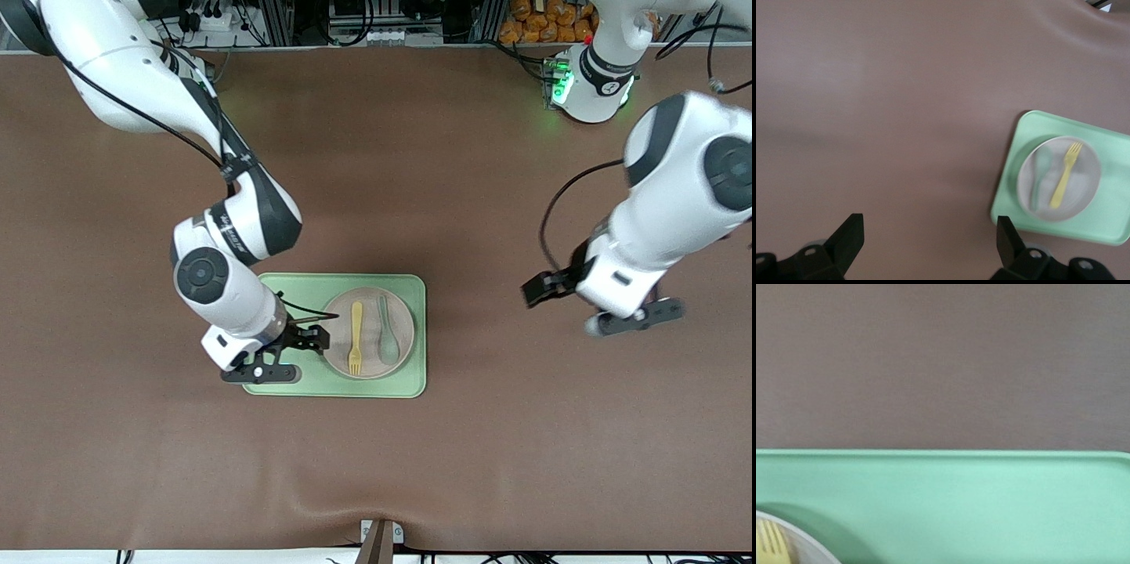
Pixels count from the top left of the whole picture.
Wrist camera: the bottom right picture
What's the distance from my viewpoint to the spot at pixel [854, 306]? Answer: It's 26.9 centimeters away.
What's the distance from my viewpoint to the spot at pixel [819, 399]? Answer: It's 26.7 centimeters away.
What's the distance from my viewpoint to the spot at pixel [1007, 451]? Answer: It's 25.4 centimeters away.
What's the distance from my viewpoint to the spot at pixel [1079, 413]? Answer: It's 25.6 centimeters away.
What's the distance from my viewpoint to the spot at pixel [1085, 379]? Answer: It's 25.7 centimeters away.
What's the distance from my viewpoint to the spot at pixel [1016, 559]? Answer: It's 25.0 centimeters away.
